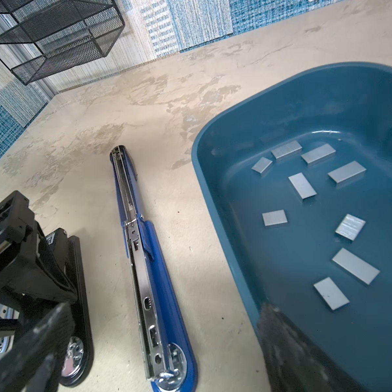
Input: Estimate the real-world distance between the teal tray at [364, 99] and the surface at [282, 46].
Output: Approximately 234 millimeters.
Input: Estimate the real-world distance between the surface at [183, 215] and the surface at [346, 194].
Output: Approximately 149 millimeters.
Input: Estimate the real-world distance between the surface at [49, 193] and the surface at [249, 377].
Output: Approximately 383 millimeters.
